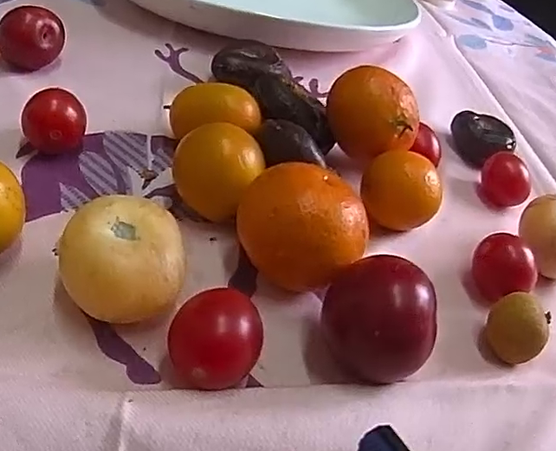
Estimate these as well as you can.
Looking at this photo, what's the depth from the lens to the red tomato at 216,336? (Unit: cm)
~14.8cm
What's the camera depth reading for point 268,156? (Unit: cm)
~21.3cm
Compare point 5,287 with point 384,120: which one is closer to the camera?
point 5,287
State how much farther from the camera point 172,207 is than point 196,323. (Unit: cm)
~6.6cm
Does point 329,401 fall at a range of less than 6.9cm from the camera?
no
